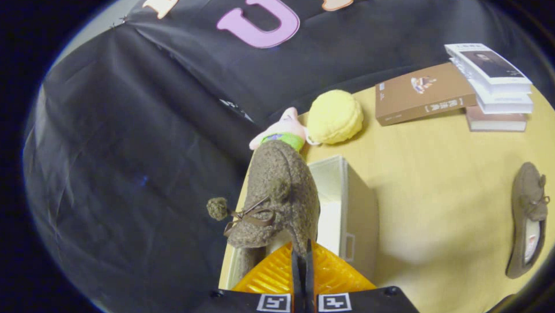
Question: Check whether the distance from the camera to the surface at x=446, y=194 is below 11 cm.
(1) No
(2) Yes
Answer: 1

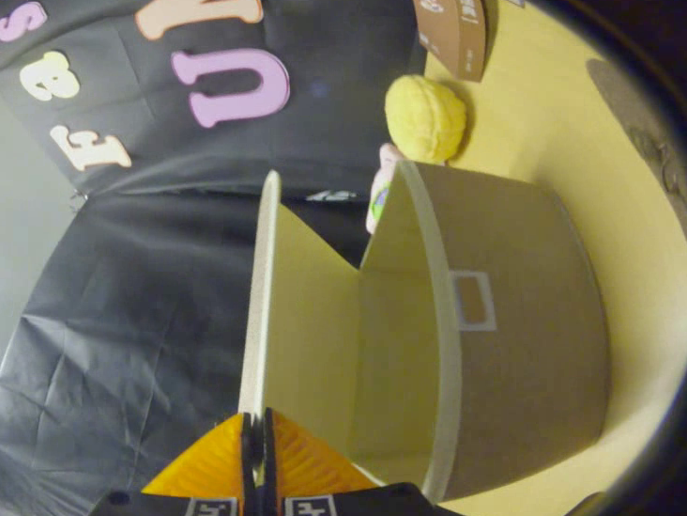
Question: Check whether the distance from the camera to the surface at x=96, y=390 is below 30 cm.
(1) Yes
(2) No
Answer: 2

